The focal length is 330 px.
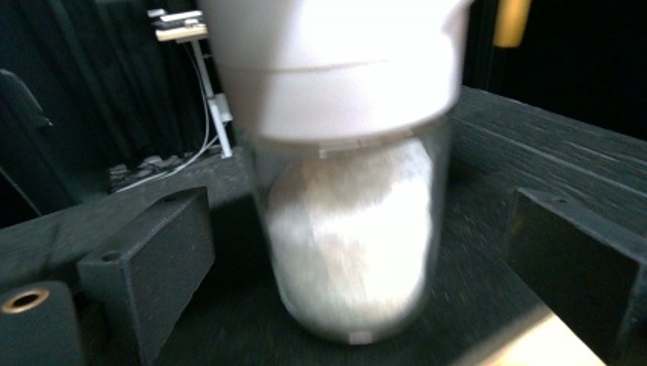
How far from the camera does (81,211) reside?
49.7 cm

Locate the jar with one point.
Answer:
(347, 229)
